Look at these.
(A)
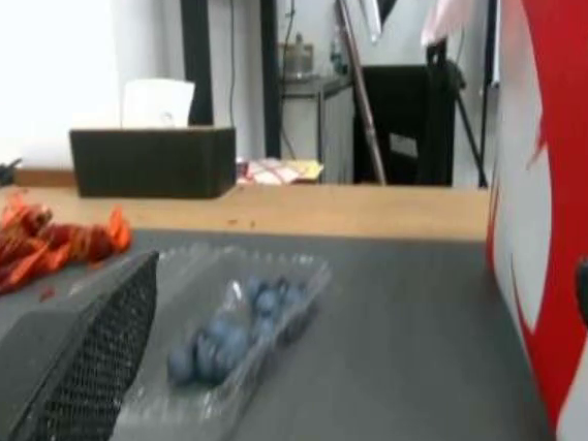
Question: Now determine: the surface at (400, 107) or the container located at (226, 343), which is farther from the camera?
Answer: surface at (400, 107)

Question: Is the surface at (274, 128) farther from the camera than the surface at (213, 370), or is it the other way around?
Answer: surface at (274, 128)

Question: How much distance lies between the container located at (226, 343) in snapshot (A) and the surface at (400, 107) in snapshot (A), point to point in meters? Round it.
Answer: 2.6

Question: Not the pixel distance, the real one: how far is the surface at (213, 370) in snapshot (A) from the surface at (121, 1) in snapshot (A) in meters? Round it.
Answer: 0.7

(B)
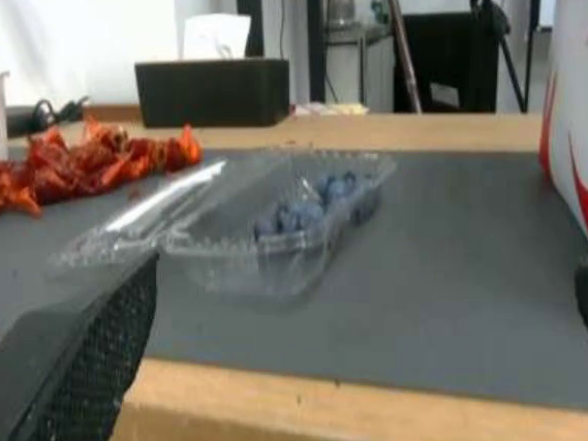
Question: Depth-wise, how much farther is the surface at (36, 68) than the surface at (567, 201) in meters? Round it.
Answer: 0.6

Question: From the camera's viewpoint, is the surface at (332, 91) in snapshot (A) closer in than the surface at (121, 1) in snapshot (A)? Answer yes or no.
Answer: No.

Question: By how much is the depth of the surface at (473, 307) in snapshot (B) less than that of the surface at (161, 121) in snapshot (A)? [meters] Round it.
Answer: 0.5

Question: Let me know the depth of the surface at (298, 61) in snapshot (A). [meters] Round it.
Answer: 2.0

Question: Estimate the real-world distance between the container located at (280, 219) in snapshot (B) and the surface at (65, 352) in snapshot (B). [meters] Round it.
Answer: 0.3

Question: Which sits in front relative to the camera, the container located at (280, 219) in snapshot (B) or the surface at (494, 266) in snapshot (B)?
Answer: surface at (494, 266) in snapshot (B)

